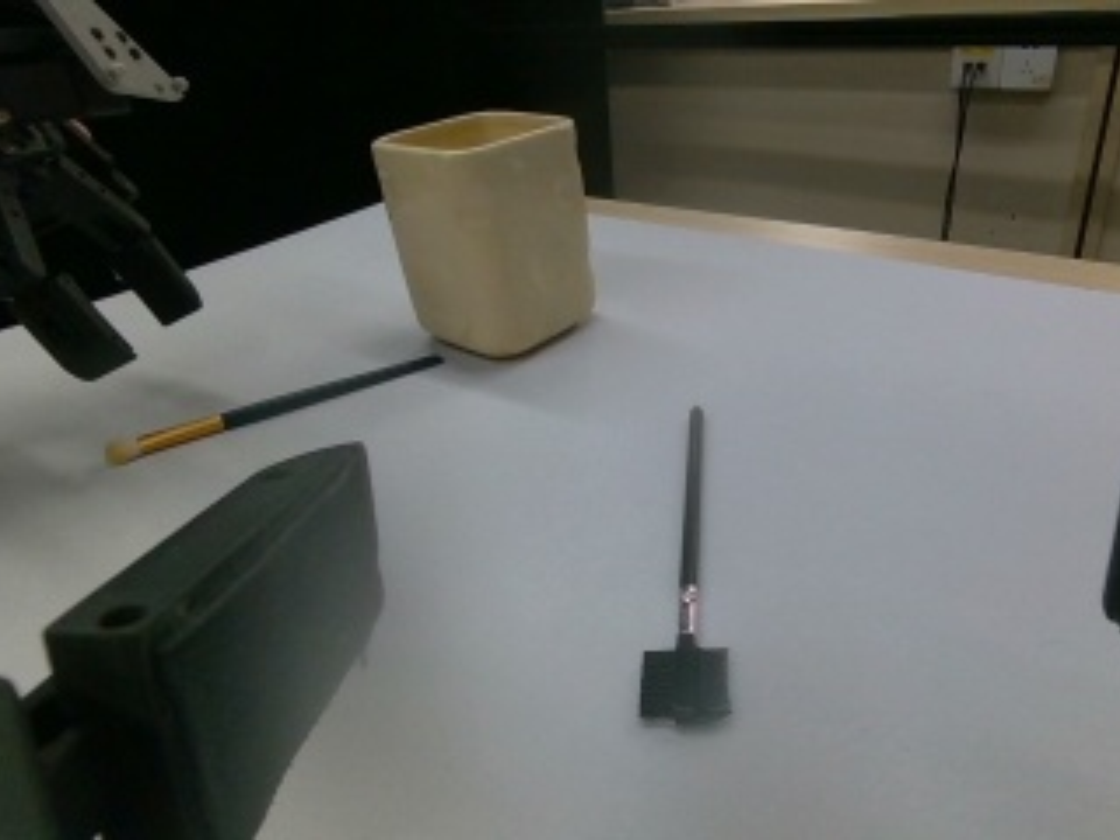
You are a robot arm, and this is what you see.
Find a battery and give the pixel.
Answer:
No battery in view, so I can't say.
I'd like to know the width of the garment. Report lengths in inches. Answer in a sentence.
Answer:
I don't see the garment anywhere in the frame.
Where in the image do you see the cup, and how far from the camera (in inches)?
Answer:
(488, 225), 14.2 inches
